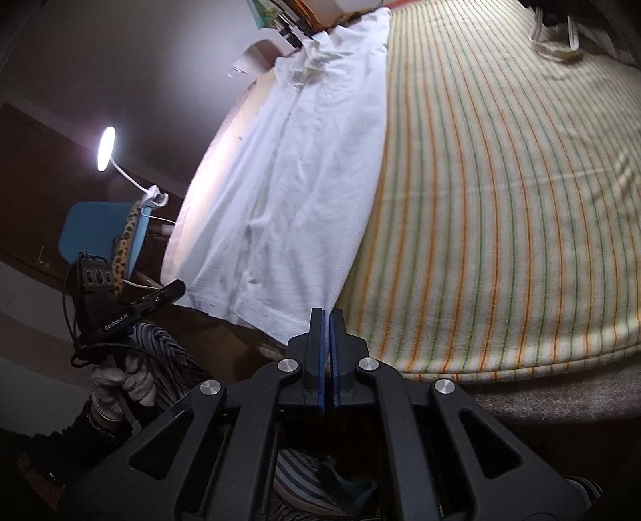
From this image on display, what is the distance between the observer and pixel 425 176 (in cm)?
13.2

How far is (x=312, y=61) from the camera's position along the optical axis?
267 mm

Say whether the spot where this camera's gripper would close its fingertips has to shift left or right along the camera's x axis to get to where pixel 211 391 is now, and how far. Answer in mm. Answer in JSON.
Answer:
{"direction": "left", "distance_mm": 34}

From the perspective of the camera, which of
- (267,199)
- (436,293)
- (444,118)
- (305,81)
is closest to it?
(436,293)

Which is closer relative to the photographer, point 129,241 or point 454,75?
point 454,75

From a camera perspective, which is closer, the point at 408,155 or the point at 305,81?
the point at 408,155

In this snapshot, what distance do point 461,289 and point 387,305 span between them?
1.52 inches

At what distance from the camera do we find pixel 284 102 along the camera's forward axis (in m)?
0.30

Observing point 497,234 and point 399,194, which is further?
point 399,194

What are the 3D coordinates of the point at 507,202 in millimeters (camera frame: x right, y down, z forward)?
(93, -27, 96)

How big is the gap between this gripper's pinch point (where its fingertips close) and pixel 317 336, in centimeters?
3.7

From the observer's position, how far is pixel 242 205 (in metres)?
0.25

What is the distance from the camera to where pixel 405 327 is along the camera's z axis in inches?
4.48

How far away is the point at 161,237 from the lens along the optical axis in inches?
33.01

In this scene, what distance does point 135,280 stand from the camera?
705 millimetres

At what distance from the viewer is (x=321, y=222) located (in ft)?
0.53

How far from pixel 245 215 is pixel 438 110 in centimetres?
20.0

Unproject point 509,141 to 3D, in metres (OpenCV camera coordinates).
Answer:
(0.109, -0.067, 0.100)

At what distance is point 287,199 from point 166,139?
4.217 feet

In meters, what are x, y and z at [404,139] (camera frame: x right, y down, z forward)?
(0.057, -0.081, 0.151)

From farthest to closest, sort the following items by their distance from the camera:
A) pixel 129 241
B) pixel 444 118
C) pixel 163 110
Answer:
1. pixel 163 110
2. pixel 129 241
3. pixel 444 118

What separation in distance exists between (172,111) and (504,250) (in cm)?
120.4

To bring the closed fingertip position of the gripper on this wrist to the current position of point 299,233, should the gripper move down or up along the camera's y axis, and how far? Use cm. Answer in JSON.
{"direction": "up", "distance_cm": 5.2}

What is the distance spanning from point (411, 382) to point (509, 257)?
7.2cm

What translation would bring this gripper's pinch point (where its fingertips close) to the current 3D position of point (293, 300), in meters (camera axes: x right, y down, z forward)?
(-0.018, -0.009, 0.021)

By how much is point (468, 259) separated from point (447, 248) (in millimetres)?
13

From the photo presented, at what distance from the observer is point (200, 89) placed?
670mm
